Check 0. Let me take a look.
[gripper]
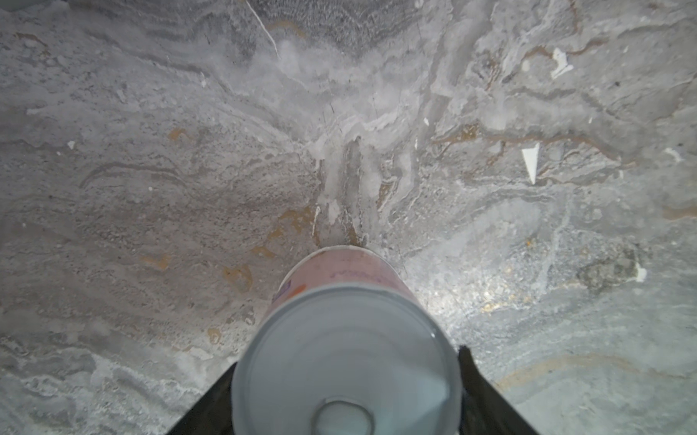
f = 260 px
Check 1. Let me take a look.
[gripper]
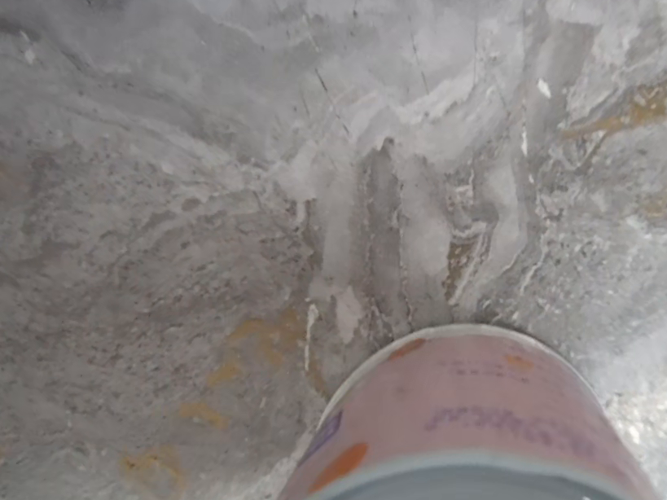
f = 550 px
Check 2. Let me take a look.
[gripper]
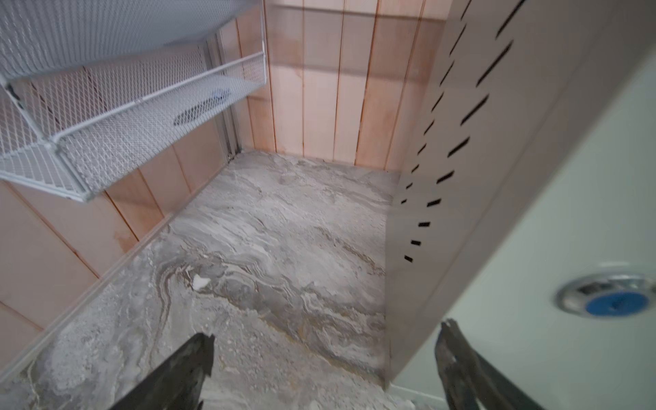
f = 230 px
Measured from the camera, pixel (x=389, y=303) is 24.5 cm away.
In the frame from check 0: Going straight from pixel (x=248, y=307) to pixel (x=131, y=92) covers 11.7 cm.
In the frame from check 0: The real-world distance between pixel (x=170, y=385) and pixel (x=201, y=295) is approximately 5.2 cm.
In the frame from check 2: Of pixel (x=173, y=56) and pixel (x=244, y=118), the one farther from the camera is pixel (x=244, y=118).
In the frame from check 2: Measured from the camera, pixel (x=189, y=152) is 42.6 cm away.
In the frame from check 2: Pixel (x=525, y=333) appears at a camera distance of 11.0 cm.
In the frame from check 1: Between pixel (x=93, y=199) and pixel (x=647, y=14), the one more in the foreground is pixel (x=647, y=14).
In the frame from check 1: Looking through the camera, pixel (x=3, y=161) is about 14.7 cm away.
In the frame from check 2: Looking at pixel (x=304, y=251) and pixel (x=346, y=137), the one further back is pixel (x=346, y=137).
